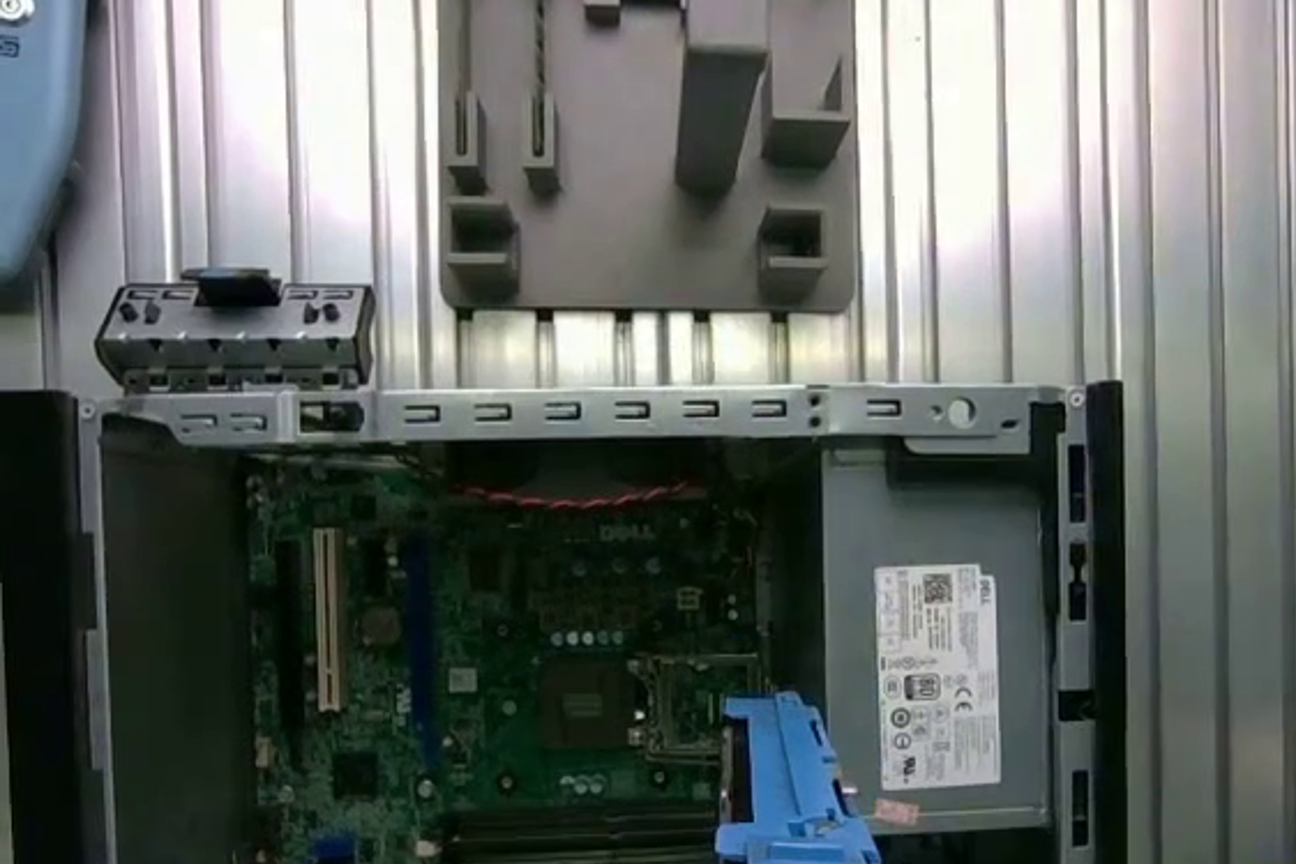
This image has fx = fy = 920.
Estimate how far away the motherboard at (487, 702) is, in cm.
44.2
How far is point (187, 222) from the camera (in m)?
0.445
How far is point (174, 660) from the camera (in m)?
0.346
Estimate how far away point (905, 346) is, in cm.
47.7
